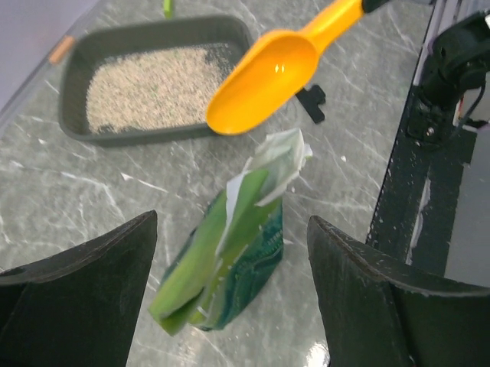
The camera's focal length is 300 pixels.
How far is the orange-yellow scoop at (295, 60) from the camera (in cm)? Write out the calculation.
Physical span ≈ 5.7 cm
Edges: (267, 33), (311, 76)
Apparent span = √((311 − 267)² + (76 − 33)²) = 62 px
Depth = focal length × physical span / apparent span = 300 × 5.7 / 62 = 27.6 cm
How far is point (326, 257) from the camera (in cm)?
11.6
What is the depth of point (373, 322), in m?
0.075
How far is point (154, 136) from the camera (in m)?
0.523
